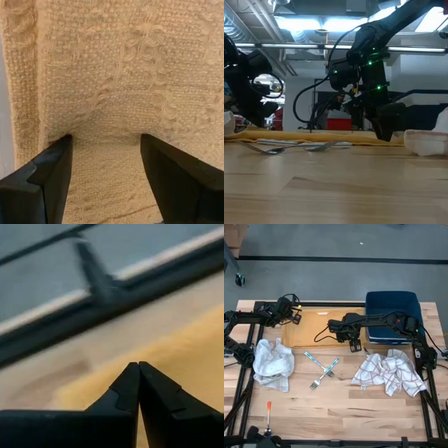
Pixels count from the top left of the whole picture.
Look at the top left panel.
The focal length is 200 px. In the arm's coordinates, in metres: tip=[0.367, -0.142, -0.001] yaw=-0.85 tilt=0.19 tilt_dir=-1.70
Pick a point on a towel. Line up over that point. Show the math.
Towel: at (101, 134)
Where the gripper would land: (104, 142)
Gap right in the picture ≈ -0.002 m
Gap up in the picture ≈ 0.006 m
Picture right, in the arm's axes = (cos(yaw), sin(yaw)) = (cos(-0.85), sin(-0.85)) = (0.660, -0.751)
Picture up, in the arm's axes = (-sin(yaw), cos(yaw)) = (0.751, 0.660)
Move = gap right · picture right + gap up · picture up = -0.002 · (0.660, -0.751) + 0.006 · (0.751, 0.660) = (0.003, 0.005) m
New position = tip + move = (0.367, -0.142) + (0.003, 0.005) = (0.370, -0.137) m
Length of the move = √(0.003² + 0.005²) = 0.006 m
Lined up before moving (within 0.02 m)? 0.006 < 0.02, so yes
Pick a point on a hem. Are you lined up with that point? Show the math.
Hem: at (22, 93)
Where the gripper would land: (104, 142)
Gap right in the picture ≈ -0.040 m
Gap up in the picture ≈ 0.031 m
Picture right, in the arm's axes = (cos(yaw), sin(yaw)) = (cos(-0.85), sin(-0.85)) = (0.660, -0.751)
Picture up, in the arm's axes = (-sin(yaw), cos(yaw)) = (0.751, 0.660)
Move = gap right · picture right + gap up · picture up = -0.040 · (0.660, -0.751) + 0.031 · (0.751, 0.660) = (-0.003, 0.051) m
New position = tip + move = (0.367, -0.142) + (-0.003, 0.051) = (0.364, -0.091) m
Length of the move = √((-0.003)² + 0.051²) = 0.051 m
Lined up (within 0.02 m)? 0.051 ≥ 0.02, so no
